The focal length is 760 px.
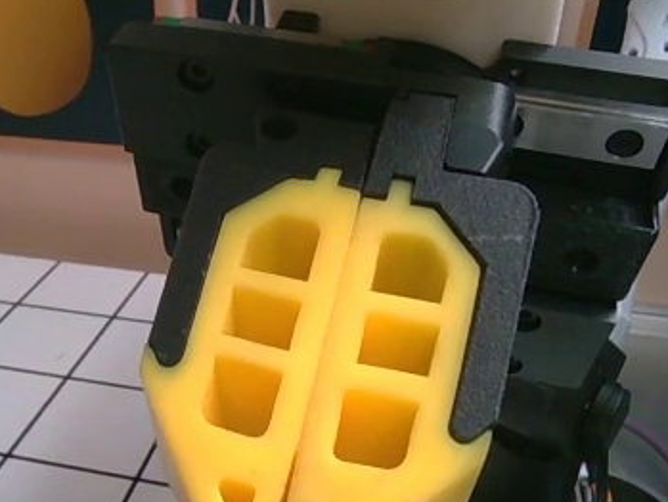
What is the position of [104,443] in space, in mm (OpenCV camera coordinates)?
(-169, 141, 533)

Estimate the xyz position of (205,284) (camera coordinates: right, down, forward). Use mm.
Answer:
(-19, 5, 112)

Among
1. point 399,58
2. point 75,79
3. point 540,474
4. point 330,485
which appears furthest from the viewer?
point 75,79

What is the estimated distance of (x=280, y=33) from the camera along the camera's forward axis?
13.9cm

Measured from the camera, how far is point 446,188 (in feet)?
0.389

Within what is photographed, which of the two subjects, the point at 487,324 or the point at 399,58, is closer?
the point at 487,324

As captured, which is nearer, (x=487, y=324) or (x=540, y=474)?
(x=487, y=324)

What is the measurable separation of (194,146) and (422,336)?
0.062 metres

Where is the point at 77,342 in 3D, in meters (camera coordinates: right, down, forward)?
(-0.228, 0.080, 0.651)

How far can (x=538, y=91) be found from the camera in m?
0.139

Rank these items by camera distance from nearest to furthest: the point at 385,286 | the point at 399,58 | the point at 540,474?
the point at 385,286
the point at 399,58
the point at 540,474

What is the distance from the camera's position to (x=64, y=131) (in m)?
0.800

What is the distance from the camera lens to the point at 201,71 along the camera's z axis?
0.138 metres

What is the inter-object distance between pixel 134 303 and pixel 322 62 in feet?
2.032

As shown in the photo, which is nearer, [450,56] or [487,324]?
[487,324]

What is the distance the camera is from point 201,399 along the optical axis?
10.4 centimetres

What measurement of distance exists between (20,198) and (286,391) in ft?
2.673

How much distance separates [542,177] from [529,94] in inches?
0.68

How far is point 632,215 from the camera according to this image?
5.75 inches

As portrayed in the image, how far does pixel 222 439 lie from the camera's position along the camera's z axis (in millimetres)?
102

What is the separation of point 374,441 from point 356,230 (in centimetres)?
3.2

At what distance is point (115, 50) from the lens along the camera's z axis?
13.4 centimetres

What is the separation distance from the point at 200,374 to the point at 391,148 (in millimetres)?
46
